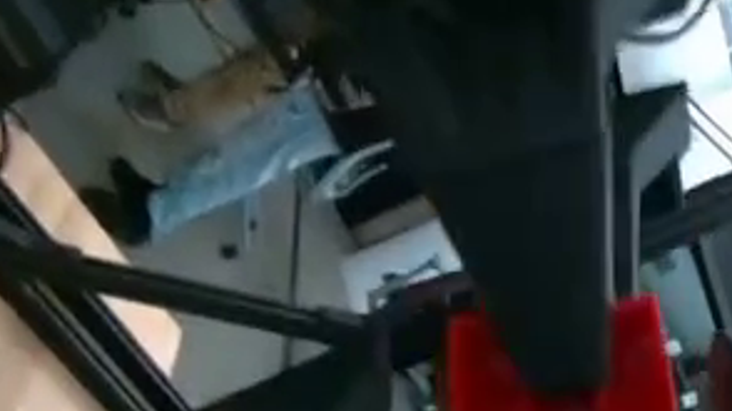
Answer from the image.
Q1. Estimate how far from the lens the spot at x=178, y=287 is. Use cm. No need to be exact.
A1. 67

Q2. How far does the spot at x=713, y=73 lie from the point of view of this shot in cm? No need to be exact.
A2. 422

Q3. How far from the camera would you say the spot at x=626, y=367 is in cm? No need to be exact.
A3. 11

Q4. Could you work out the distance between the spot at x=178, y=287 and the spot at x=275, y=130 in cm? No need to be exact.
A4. 208

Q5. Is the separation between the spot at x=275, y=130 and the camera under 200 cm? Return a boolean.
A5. false

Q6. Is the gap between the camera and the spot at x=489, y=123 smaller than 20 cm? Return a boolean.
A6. true

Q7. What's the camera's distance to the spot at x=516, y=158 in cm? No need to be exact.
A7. 12

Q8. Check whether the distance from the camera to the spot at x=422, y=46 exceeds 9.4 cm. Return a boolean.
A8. true

